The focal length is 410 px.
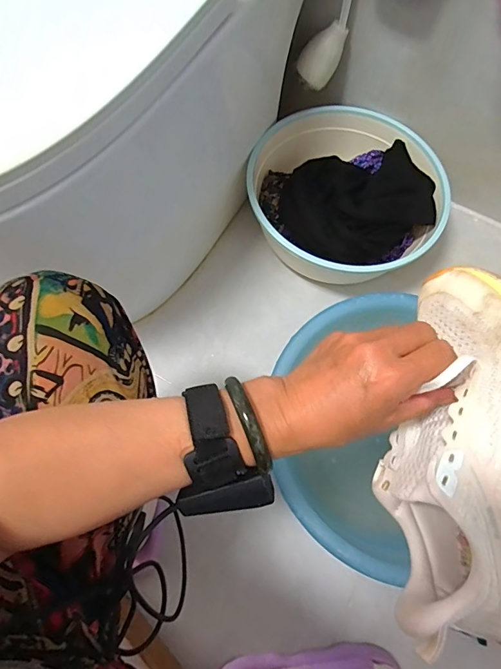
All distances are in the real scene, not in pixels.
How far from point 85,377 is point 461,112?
779 millimetres

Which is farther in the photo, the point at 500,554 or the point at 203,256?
the point at 203,256

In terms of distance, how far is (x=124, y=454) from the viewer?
252 mm

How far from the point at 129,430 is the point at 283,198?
64.5 cm

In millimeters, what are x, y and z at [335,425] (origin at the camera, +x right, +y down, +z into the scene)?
(56, 60, 273)

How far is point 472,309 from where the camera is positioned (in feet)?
0.94

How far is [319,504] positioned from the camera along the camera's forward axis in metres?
0.56

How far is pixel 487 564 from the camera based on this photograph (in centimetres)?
23.7

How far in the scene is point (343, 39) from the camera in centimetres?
69.0

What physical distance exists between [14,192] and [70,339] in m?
0.17

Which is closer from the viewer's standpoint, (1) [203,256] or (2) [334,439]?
(2) [334,439]

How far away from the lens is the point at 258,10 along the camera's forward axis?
52.2cm

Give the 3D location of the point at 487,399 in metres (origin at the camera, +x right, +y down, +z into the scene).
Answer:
(0.152, 0.042, 0.266)

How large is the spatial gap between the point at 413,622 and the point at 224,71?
0.60 m

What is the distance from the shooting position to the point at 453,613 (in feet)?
0.78

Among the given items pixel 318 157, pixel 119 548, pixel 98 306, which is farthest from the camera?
pixel 318 157

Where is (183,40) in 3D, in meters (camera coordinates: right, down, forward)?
(-0.068, -0.298, 0.420)

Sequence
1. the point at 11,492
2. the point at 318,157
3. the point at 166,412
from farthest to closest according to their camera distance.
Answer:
the point at 318,157 → the point at 166,412 → the point at 11,492

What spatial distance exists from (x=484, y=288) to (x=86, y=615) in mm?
406

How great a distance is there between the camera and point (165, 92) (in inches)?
17.14

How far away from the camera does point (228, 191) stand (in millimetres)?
757

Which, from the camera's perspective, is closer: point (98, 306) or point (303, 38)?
point (98, 306)

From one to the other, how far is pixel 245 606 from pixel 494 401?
1.830 feet
